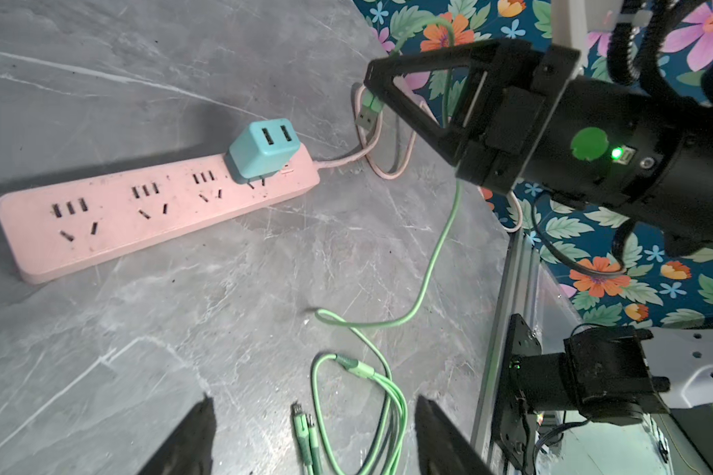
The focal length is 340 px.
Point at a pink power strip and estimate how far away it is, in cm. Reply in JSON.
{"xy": [71, 225], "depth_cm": 19.0}
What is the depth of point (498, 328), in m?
0.496
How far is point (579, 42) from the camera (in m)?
0.161
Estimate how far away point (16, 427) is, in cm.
16.9
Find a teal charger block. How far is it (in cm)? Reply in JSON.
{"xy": [268, 144], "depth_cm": 24.0}
